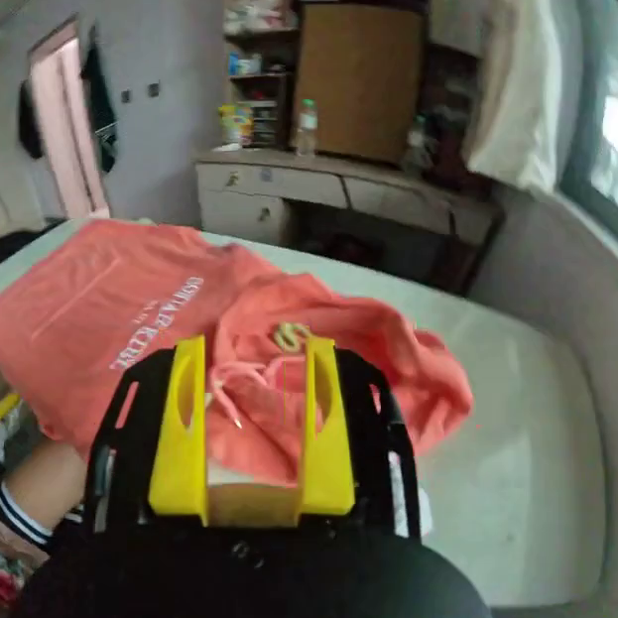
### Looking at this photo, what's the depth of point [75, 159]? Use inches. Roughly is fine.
87

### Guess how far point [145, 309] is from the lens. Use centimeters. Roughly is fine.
36

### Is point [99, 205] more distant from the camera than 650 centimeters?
No

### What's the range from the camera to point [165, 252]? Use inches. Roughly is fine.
19

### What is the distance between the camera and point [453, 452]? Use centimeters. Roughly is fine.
27

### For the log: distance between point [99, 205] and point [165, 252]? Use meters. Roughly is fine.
3.36

